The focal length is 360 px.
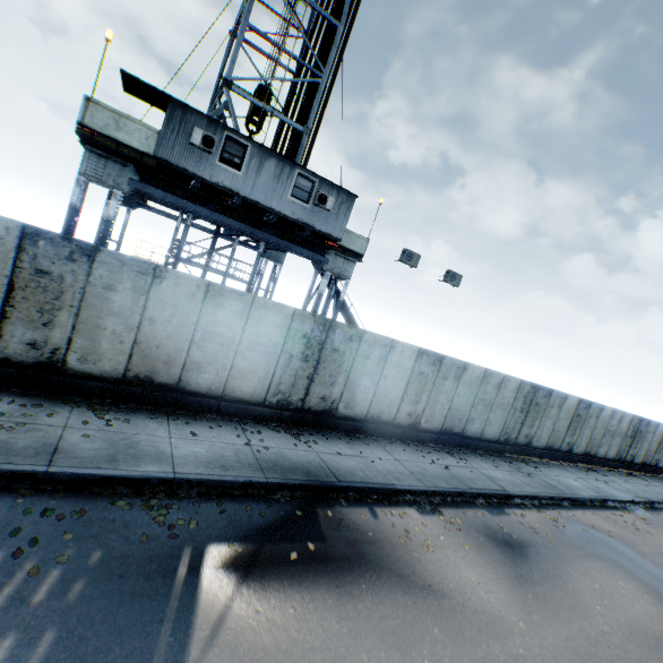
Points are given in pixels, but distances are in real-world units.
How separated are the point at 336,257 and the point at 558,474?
1365 cm

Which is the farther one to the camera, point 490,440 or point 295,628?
point 490,440

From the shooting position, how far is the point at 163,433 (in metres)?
7.97

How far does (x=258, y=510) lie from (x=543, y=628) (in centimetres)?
543

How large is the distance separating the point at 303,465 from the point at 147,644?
500 cm

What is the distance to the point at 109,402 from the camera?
27.6 feet

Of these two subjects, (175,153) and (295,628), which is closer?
(295,628)

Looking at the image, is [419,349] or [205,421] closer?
[205,421]

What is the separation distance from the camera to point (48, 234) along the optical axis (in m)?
7.34

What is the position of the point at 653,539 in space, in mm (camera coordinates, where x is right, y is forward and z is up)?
(11235, 12816, -7250)

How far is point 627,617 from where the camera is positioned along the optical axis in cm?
766

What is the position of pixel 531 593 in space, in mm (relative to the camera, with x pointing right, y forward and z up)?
(3978, 7301, -5221)

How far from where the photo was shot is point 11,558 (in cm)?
437

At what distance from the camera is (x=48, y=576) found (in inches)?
170

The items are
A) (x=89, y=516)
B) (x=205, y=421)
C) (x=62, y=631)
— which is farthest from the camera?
(x=205, y=421)

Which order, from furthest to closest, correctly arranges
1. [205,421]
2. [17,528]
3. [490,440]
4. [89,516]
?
[490,440] > [205,421] > [89,516] > [17,528]

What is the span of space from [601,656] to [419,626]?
3506 mm

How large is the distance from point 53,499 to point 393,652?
5360mm

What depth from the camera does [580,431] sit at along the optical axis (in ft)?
61.9

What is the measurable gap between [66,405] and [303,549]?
583 cm

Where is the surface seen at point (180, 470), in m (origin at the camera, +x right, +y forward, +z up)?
(-2.88, 6.91, -2.65)

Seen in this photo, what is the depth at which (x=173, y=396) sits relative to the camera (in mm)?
9204

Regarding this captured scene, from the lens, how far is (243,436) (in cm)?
921
